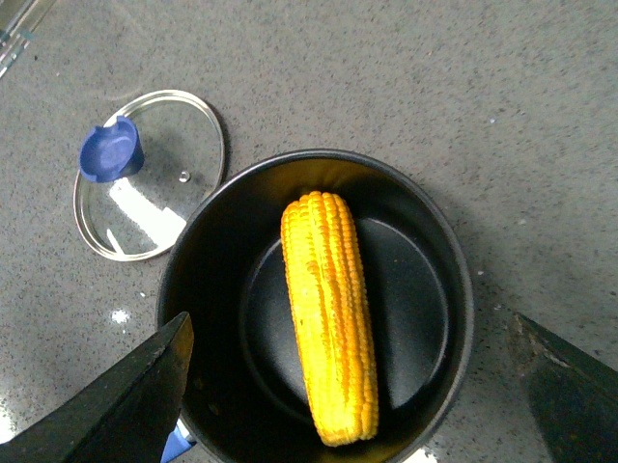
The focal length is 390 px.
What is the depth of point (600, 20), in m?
0.263
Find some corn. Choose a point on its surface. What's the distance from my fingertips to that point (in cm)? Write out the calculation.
Where the fingertips would meet: at (339, 322), depth: about 10.0 cm
Corn: at (324, 277), depth: about 22.9 cm
Ahead = object depth - fingertip depth = 22.9 - 10.0 = 12.9 cm
Right of the fingertips: about 0.1 cm
Down from the fingertips: about 0.2 cm
Total distance = sqrt(ahead^2 + right^2 + down^2) = sqrt(12.9^2 + 0.1^2 + 0.2^2) = 12.9 cm
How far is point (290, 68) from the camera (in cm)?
34.5
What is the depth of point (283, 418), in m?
0.250
